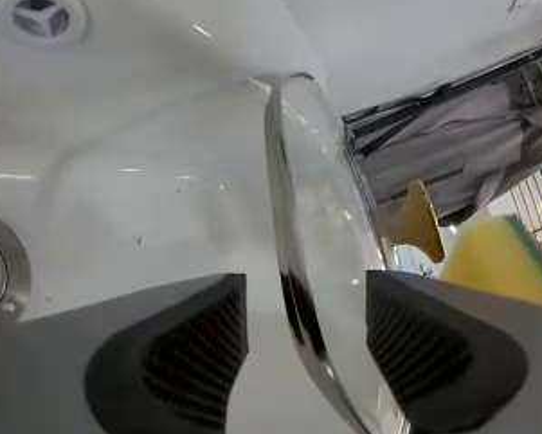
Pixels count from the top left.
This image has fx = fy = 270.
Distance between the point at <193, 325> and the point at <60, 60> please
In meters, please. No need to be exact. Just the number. 0.10
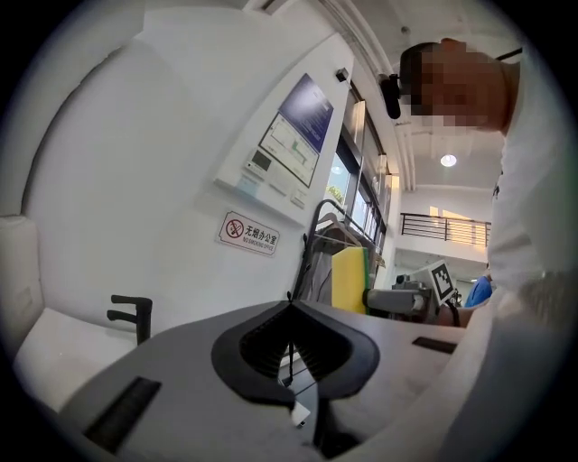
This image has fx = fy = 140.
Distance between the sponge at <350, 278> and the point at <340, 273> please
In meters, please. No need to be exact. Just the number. 0.03
